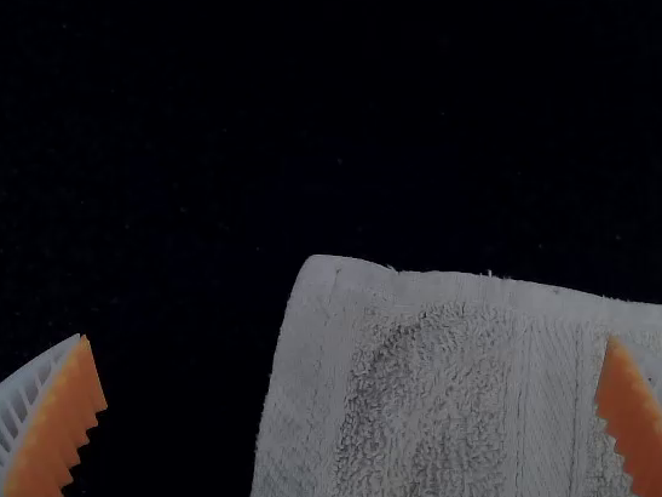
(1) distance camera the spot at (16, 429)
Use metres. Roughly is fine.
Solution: 0.09 metres.
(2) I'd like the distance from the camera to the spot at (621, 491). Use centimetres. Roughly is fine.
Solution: 16 centimetres.
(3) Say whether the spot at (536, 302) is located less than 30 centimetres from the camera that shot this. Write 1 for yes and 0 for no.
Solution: 1
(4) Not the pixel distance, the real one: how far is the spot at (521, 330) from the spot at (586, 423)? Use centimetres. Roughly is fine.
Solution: 3 centimetres.
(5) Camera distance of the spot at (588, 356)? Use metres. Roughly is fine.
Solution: 0.17 metres.
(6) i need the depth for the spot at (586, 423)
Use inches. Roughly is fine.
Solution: 7 inches.
